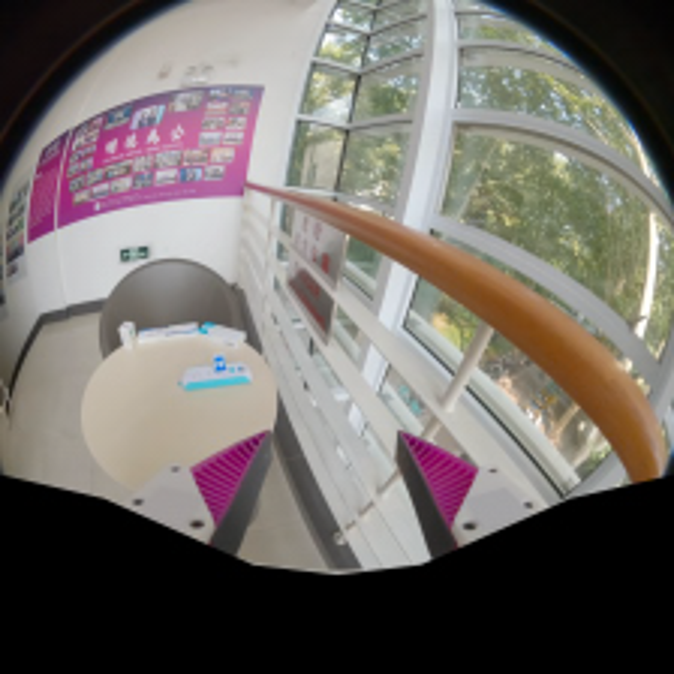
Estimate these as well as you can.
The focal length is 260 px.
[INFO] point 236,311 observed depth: 1.31 m
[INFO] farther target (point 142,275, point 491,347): point 491,347
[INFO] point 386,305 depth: 1.82 m
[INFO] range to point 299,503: 1.07 m
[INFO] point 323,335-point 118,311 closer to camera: point 323,335
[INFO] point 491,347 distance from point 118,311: 2.09 m
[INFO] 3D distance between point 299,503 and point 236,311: 1.03 m
